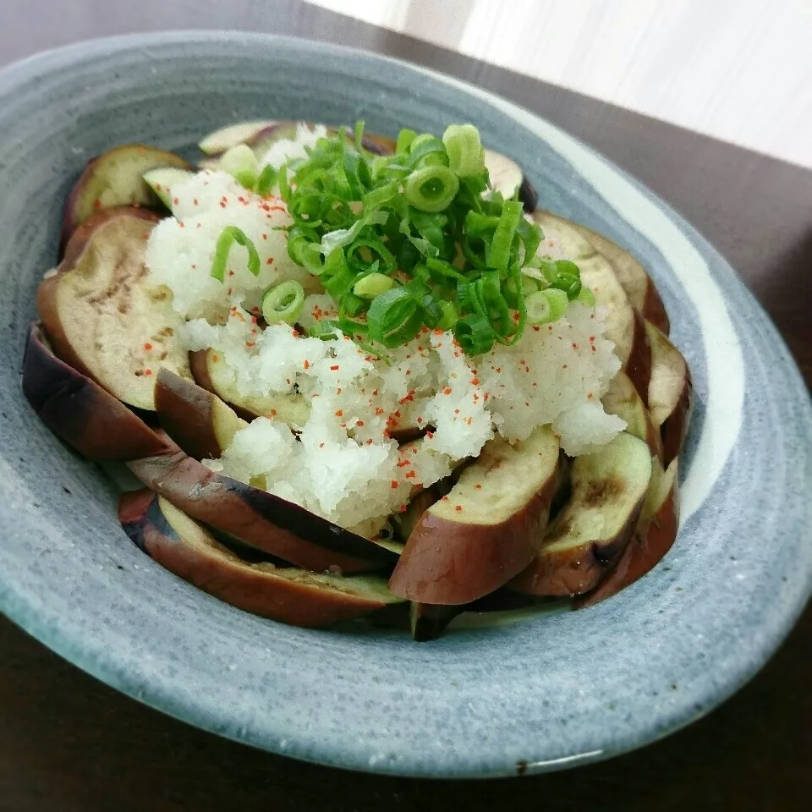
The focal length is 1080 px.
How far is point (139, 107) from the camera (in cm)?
29.7
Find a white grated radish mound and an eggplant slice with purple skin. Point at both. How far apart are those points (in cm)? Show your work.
White grated radish mound: at (359, 381), depth ≈ 24.4 cm
Eggplant slice with purple skin: at (243, 574), depth ≈ 21.6 cm
Offset across the image ≈ 4.5 cm
Depth offset = 24.4 - 21.6 = 2.8 cm
Distance = √(offset across the image² + depth offset²) = √(4.5² + 2.8²) = 5.3 cm
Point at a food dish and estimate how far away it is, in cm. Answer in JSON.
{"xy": [362, 375], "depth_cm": 24.2}
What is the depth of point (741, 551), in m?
0.231
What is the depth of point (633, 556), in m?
0.238
